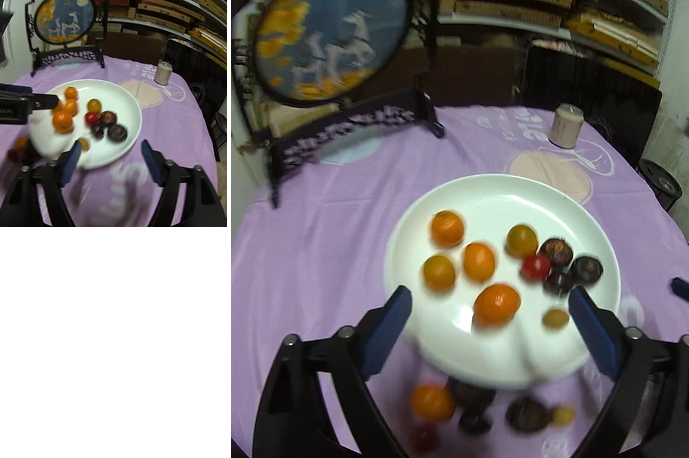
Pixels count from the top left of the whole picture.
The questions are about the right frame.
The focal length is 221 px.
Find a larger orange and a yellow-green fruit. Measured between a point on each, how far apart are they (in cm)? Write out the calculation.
Larger orange: pixel (497, 303), depth ≈ 16.2 cm
Yellow-green fruit: pixel (522, 241), depth ≈ 23.3 cm
Difference across the image ≈ 5.3 cm
Depth difference = 23.3 − 16.2 = 7.1 cm
Straight-line distance = √(difference across the image² + depth difference²) = √(5.3² + 7.1²) = 8.9 cm
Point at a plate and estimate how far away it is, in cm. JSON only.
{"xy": [489, 193], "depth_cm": 29.9}
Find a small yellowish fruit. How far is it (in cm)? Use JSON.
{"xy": [556, 319], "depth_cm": 19.0}
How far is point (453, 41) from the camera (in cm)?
78.0
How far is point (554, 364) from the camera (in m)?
0.164
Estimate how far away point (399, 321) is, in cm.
9.4
